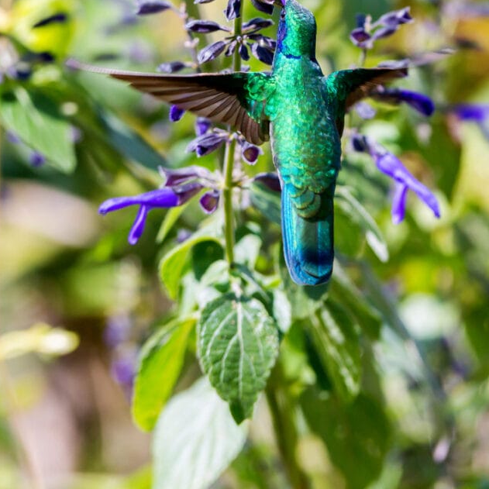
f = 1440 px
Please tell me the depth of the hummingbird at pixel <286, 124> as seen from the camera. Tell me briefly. Roughly 48.3 cm from the viewpoint.
